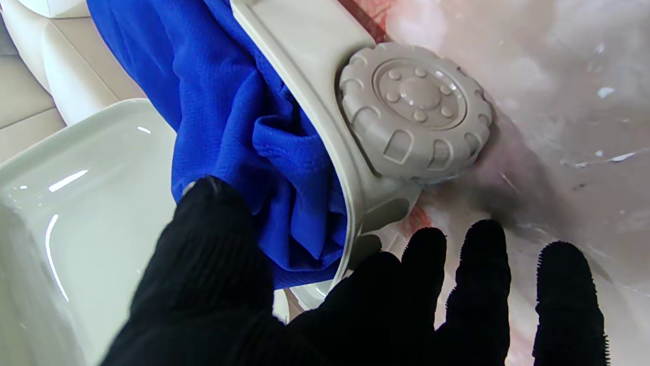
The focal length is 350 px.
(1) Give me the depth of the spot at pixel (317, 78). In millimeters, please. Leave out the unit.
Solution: 115
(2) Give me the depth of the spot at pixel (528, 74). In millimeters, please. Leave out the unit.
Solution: 114
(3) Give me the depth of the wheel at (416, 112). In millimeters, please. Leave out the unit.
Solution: 109
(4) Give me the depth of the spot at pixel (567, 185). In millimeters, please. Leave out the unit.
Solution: 121
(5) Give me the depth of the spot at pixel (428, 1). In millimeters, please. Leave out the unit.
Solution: 134
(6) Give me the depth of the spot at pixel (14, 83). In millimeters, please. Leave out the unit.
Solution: 568
